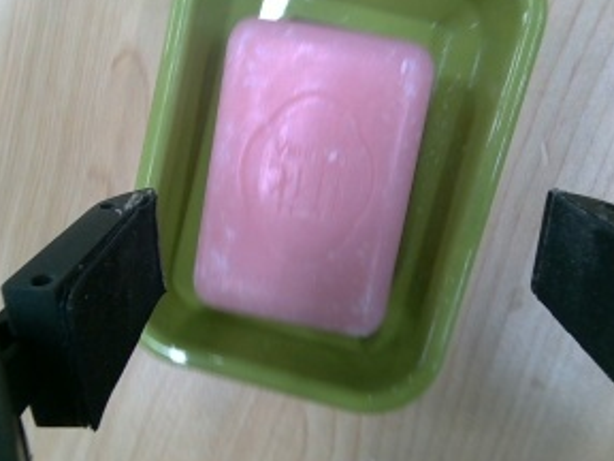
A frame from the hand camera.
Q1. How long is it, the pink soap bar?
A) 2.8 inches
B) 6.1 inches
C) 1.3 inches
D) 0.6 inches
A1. A

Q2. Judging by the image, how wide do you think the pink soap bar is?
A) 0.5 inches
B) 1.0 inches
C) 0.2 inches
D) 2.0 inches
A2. D

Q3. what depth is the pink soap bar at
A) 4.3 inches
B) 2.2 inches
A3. A

